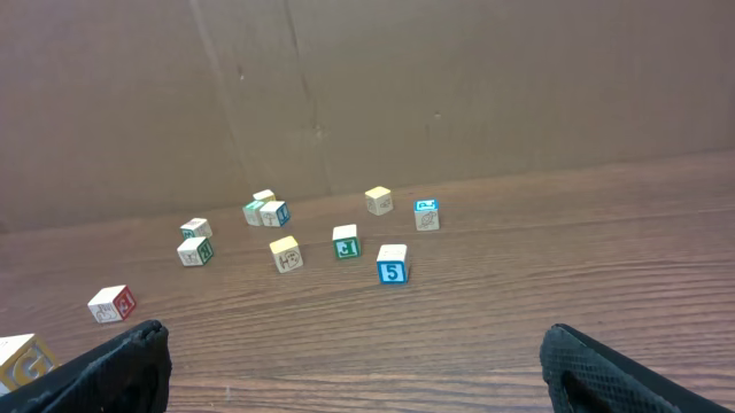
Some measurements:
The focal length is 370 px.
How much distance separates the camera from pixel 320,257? 477 millimetres
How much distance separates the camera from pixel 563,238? 423 millimetres
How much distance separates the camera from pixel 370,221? 540 millimetres
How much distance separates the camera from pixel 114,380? 73 millimetres
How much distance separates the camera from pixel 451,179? 616 millimetres
